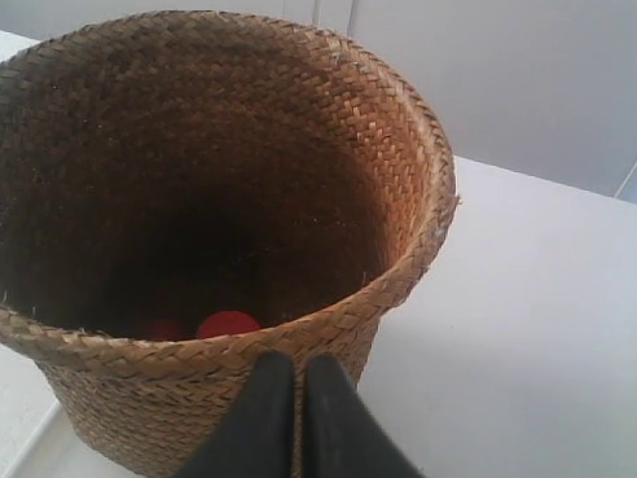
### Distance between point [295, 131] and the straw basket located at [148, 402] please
That's roughly 22.3cm.

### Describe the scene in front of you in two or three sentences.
A large brown woven basket stands on a plain white surface, tilted so that its dark inside is visible. Red, rounded items sit at the bottom of it. My dark gripper shows at the lower edge of the view.

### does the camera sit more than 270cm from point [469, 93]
No

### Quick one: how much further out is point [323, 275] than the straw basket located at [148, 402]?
22.3cm.

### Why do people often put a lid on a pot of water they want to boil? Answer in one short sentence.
A lid traps heat, so the water boils sooner.

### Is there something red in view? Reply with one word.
Yes

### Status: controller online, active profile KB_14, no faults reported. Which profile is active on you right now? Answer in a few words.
Profile KB_14

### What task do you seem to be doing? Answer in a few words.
Possibly moving red items into or out of a basket

